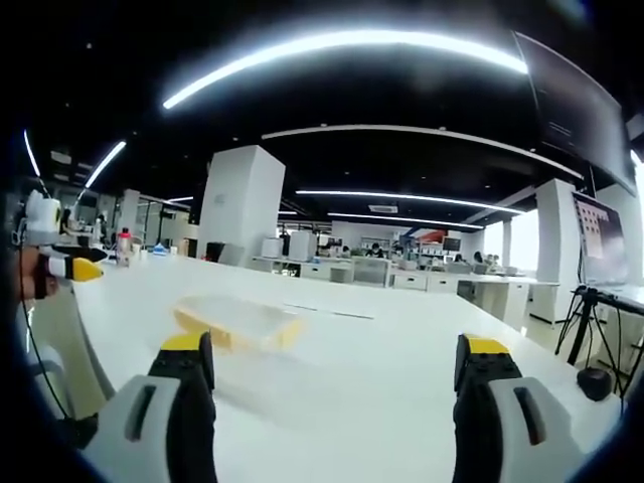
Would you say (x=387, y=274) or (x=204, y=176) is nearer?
(x=387, y=274)

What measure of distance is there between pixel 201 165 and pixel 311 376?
16.306 feet

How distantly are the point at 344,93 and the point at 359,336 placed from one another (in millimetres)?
2582

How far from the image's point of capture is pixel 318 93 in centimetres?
207.6

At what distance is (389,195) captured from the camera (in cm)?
501.7

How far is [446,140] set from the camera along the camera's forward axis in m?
2.66

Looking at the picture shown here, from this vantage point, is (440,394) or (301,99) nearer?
(440,394)

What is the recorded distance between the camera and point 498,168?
292.9 cm

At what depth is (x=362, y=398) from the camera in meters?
0.22

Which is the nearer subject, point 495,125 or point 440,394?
point 440,394

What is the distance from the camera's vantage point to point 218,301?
12.40 inches

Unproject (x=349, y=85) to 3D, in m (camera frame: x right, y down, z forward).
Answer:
(0.180, -1.825, 1.906)

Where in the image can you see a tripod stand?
(578, 336)

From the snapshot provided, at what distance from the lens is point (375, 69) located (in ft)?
5.30

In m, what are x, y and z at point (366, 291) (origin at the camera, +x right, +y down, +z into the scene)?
(0.169, 0.235, 1.065)

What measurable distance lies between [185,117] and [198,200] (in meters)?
1.61

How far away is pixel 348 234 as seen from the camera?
5555 millimetres

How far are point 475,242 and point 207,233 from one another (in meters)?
6.79
